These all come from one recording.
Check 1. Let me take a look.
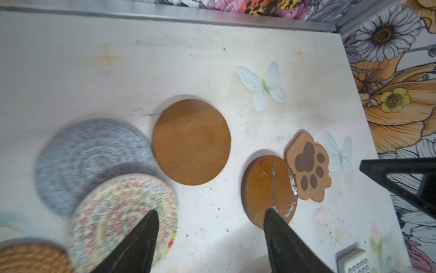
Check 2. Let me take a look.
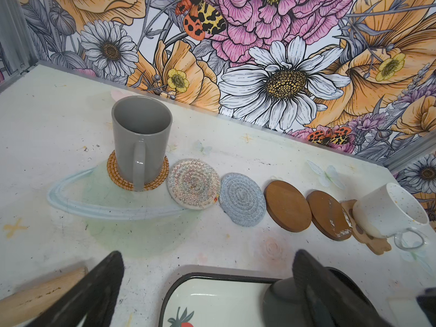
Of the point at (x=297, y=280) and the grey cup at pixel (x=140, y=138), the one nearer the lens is the point at (x=297, y=280).
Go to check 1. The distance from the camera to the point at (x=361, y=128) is 41cm.
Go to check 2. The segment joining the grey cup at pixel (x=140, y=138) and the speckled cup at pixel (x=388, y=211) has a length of 49cm.
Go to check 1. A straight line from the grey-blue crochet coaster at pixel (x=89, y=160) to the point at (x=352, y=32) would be 71cm long.
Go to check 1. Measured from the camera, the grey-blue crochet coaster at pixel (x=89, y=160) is 17cm away.
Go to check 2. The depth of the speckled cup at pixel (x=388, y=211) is 39cm.
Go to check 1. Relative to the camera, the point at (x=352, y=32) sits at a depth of 47cm.
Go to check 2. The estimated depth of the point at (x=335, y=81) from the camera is 50cm.
